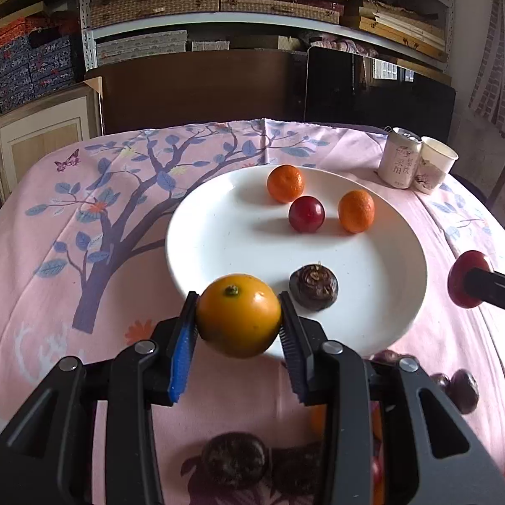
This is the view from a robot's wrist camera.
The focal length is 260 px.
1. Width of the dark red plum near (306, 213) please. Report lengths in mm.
Around 39mm across.
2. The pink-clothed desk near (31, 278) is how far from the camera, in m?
0.212m from the camera.
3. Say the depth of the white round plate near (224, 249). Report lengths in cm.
Its depth is about 25.3cm.
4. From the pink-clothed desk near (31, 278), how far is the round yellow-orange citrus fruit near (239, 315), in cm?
It's about 25.3cm.
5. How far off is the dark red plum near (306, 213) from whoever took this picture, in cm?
Approximately 25.2cm.
